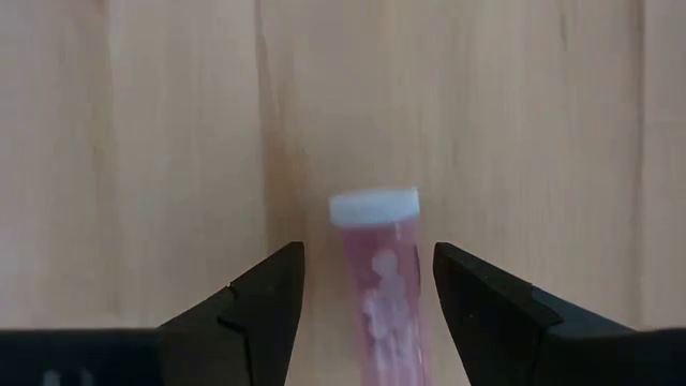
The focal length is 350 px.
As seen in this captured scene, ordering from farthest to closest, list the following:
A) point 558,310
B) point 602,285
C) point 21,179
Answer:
point 602,285 > point 21,179 > point 558,310

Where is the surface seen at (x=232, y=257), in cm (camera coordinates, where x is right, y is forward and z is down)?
(-3.7, 11.5, 2.1)

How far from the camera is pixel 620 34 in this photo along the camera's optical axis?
0.409 feet

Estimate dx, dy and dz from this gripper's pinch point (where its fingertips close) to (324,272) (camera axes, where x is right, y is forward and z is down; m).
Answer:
(-0.017, 0.009, 0.008)

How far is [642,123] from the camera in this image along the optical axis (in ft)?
0.418

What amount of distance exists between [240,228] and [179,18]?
7.0cm

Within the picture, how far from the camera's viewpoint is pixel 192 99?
0.111 metres

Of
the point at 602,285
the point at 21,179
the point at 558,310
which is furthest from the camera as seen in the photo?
the point at 602,285

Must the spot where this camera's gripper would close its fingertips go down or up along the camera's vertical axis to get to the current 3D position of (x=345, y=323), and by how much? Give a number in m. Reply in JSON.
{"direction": "down", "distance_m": 0.026}

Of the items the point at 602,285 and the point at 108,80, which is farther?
the point at 602,285

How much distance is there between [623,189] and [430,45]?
0.090 metres

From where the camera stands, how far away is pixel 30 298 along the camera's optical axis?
0.357 ft

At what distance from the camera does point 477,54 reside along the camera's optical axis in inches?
4.72

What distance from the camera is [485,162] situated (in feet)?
0.400

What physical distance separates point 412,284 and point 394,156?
1.75 inches

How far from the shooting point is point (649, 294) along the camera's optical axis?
5.15 inches

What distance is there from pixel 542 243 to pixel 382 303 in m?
0.063

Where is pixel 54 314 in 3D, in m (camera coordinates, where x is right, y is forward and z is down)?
(-0.092, 0.110, 0.038)

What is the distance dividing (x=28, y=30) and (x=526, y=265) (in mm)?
181

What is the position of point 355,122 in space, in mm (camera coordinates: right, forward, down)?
(4, 117, -24)

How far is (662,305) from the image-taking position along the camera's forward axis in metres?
0.132

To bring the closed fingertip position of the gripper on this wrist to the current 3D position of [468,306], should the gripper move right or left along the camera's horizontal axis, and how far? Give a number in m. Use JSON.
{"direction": "right", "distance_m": 0.020}

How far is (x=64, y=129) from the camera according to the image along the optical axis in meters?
0.108

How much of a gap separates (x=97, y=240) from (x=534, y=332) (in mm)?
123

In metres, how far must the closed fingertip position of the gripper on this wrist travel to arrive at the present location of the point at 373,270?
0.010

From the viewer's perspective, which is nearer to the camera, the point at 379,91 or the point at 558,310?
the point at 558,310
